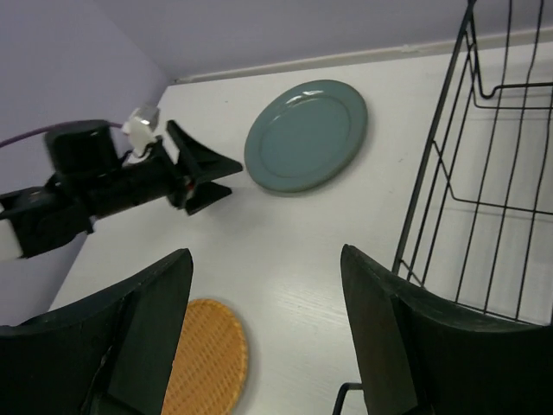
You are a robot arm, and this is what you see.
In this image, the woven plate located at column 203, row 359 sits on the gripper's left.
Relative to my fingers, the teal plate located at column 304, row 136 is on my right.
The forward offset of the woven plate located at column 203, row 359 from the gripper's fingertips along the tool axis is 2.5 inches.
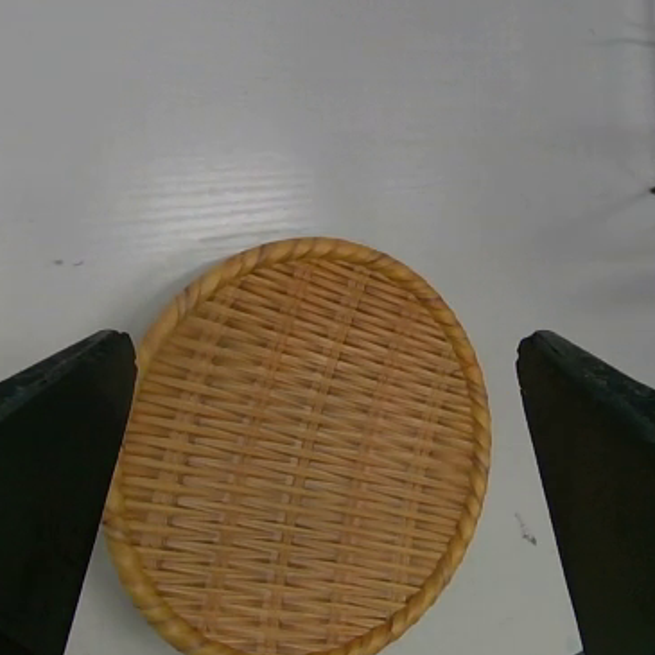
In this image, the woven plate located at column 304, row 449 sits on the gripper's left.
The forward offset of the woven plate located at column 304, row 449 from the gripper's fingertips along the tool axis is 1.6 inches.
